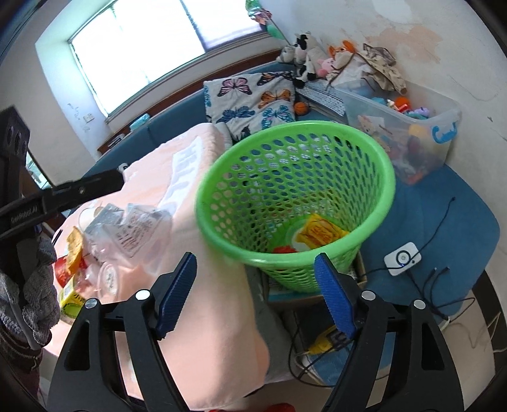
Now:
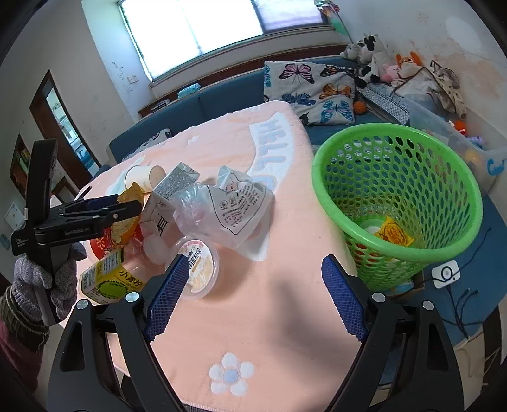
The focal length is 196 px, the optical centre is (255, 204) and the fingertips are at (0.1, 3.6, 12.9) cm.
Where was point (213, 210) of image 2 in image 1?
[112, 241]
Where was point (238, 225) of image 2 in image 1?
[133, 250]
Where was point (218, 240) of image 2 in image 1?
[121, 263]
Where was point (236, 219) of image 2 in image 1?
[133, 245]
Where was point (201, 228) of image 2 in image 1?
[111, 255]
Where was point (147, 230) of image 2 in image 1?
[89, 261]
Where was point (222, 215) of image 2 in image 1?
[120, 244]
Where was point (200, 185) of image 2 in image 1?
[104, 223]
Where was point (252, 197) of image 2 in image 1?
[146, 226]
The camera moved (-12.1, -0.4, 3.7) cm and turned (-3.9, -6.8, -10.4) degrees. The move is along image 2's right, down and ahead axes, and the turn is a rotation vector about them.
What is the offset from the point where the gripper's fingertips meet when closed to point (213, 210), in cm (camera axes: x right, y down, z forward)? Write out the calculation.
In image 1: (112, 241)
Lens distortion: too large to triangulate
Depth ≈ 17.8 cm
Right of the camera = (x - centre x) · depth / focal length = (213 - 255) · 17.8 / 196 = -3.8 cm
Down from the camera = (y - centre y) · depth / focal length = (210 - 204) · 17.8 / 196 = 0.5 cm
Offset = (right, down, depth) - fingertips = (-3.8, 0.5, 17.8) - (0.1, 3.6, 12.9) = (-3.9, -3.1, 4.9) cm
Between the fingers? no
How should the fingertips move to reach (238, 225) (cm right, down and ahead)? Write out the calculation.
In image 1: (133, 250)
Lens distortion: too large to triangulate
Depth ≈ 19.6 cm
Right of the camera = (x - centre x) · depth / focal length = (238 - 255) · 19.6 / 196 = -1.7 cm
Down from the camera = (y - centre y) · depth / focal length = (225 - 204) · 19.6 / 196 = 2.1 cm
Offset = (right, down, depth) - fingertips = (-1.7, 2.1, 19.6) - (0.1, 3.6, 12.9) = (-1.8, -1.5, 6.7) cm
Between the fingers? no
